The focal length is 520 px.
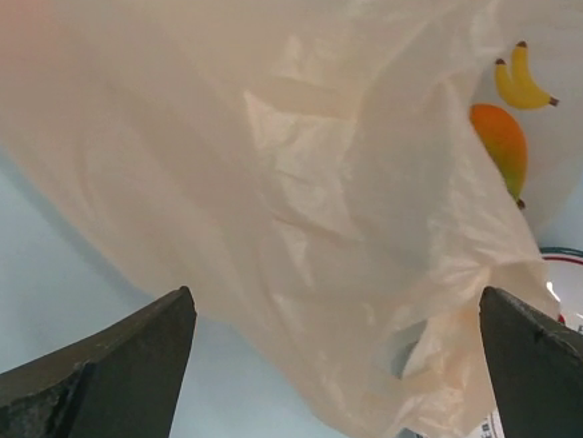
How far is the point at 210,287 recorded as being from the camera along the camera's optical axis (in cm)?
22.5

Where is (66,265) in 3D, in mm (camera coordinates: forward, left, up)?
(288, 121, -25)

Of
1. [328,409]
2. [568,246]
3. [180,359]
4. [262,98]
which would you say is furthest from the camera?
[568,246]

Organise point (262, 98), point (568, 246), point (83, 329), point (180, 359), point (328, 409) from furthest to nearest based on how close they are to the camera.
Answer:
point (568, 246)
point (83, 329)
point (328, 409)
point (262, 98)
point (180, 359)

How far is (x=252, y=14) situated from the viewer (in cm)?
18.0

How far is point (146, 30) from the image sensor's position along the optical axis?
0.20 meters

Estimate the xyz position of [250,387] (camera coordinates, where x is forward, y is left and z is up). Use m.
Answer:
(0.288, 0.023, -0.094)

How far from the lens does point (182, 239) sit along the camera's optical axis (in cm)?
22.1

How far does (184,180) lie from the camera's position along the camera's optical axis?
21.0 centimetres

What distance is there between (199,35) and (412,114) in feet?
0.26

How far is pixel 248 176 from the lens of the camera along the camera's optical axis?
183 mm

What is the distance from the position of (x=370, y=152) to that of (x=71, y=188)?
160 millimetres

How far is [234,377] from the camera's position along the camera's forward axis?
287mm

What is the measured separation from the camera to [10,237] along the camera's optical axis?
287mm

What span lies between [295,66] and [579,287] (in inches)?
10.38

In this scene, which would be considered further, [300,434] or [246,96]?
[300,434]

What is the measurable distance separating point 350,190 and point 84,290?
6.89 inches

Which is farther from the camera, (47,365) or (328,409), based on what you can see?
(328,409)

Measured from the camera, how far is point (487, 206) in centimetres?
17.5

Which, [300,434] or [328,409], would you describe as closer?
[328,409]

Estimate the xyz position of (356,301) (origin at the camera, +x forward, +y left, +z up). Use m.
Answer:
(0.188, -0.024, -0.030)

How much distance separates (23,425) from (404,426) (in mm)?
168

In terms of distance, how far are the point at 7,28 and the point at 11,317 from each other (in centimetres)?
14.1
